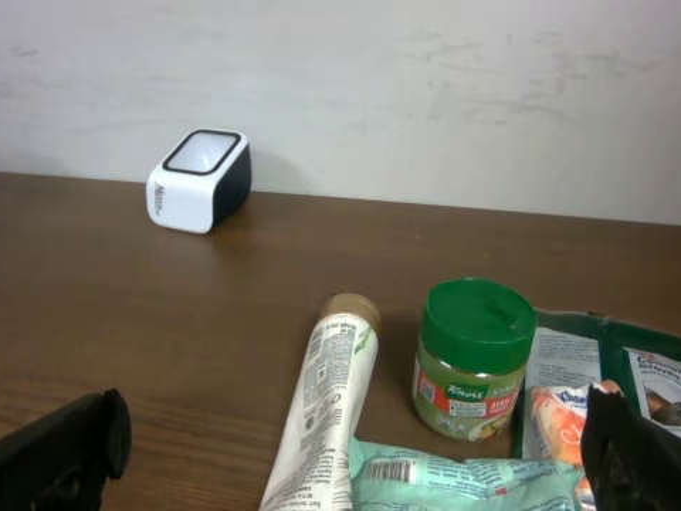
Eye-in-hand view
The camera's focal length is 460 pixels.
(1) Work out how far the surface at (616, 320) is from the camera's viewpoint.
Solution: 39 cm
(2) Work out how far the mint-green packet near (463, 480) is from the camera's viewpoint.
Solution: 23 cm
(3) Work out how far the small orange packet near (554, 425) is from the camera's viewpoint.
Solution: 27 cm
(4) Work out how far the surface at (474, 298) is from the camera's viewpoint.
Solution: 28 cm
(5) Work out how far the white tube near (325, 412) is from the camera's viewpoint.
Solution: 26 cm
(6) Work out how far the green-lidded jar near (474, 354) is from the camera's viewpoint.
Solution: 25 cm
